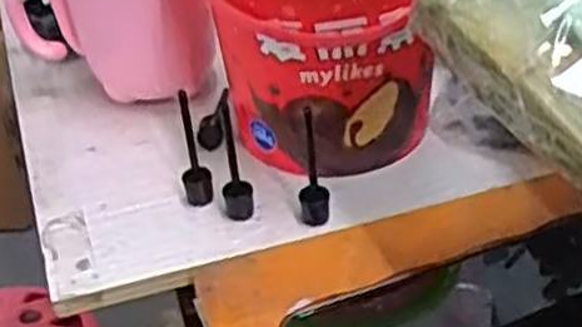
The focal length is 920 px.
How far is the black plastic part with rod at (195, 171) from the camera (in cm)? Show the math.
Endpoints: (179, 90), (203, 207)
Real span ≈ 5.8 cm
Span in pixels = sqrt((203 - 179)^2 + (207 - 90)^2) = 119 px
Depth = focal length * real span / span in pixels = 920 * 5.8 / 119 = 44.8 cm
